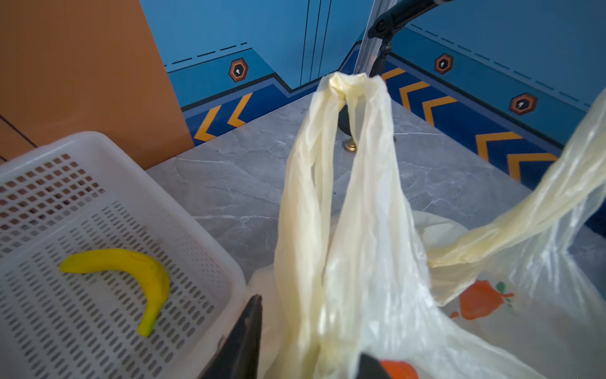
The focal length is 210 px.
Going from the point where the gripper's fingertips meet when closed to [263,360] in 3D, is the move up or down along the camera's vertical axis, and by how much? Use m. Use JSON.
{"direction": "down", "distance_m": 0.124}

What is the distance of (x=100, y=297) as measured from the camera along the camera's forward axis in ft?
0.958

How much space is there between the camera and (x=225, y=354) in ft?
0.208

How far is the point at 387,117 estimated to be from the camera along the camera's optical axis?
89 mm

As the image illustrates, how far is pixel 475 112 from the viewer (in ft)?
1.847

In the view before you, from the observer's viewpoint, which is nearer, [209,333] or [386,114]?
[386,114]

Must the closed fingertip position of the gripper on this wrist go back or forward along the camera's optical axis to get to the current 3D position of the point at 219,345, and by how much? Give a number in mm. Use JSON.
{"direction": "forward", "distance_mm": 106}

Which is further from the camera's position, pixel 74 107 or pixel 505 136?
pixel 505 136

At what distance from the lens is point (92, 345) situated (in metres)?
0.264

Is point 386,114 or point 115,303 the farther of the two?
point 115,303

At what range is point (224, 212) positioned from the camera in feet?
1.270

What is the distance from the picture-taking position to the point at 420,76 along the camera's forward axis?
0.624 m

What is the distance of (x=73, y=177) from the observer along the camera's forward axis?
0.330 metres

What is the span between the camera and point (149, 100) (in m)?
0.368

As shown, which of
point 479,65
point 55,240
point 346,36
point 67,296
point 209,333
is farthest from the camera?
point 346,36

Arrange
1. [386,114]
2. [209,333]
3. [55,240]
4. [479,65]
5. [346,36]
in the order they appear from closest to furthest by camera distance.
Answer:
[386,114] < [209,333] < [55,240] < [479,65] < [346,36]

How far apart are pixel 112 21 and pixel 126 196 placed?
0.231m

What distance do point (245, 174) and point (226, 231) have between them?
0.391 ft

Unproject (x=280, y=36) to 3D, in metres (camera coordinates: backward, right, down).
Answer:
(-0.464, -0.035, -0.307)

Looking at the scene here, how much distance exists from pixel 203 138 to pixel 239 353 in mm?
498

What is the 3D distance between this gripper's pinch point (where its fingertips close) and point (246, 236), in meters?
0.287

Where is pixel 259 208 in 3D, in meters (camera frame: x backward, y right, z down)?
(-0.400, -0.070, 0.039)

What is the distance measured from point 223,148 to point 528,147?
0.729 metres

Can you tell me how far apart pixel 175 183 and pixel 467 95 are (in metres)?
0.734

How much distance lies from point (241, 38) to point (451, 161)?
54.3 cm

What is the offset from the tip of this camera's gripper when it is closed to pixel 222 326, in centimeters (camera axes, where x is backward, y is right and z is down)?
(-11.2, -7.2, 7.7)

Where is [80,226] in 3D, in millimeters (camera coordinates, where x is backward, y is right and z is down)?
(-339, -345, 61)
